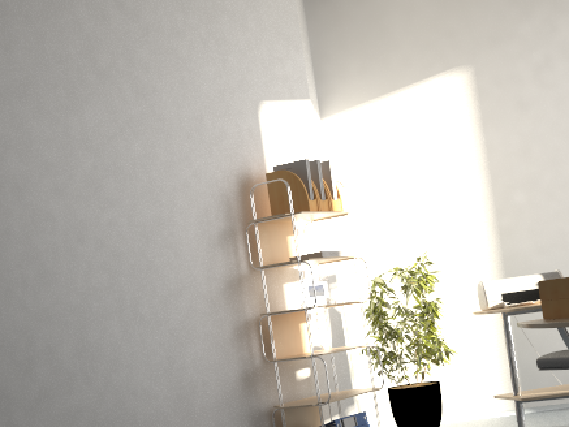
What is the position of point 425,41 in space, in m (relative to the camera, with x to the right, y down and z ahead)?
(0.94, -1.15, 7.86)

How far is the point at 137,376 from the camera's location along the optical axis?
5351 millimetres

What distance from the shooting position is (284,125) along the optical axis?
6.82 m

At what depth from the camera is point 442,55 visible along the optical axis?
7.85m

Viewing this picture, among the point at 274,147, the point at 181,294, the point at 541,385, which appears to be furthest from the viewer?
the point at 541,385

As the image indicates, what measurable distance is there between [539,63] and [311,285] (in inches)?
100

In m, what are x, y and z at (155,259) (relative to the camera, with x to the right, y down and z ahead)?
(-0.63, 0.23, 5.61)

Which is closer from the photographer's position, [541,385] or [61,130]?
[61,130]

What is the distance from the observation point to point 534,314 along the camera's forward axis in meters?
7.65

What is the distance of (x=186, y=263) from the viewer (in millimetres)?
5814

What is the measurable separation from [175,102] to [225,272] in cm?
93

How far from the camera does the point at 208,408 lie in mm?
5760

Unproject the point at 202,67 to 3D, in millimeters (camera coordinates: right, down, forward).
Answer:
(-441, -780, 6221)

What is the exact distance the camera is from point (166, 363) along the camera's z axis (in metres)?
5.54

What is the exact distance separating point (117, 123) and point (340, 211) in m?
1.42

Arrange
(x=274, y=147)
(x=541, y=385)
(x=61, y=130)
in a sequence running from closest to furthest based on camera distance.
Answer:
(x=61, y=130)
(x=274, y=147)
(x=541, y=385)

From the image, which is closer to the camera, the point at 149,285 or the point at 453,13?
the point at 149,285

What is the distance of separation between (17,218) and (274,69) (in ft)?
7.78

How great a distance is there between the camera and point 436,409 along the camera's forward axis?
7.12 meters

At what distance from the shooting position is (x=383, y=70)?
7880mm

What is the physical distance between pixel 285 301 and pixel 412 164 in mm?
1755

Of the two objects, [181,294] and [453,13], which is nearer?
[181,294]

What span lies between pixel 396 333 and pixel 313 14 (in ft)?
7.51
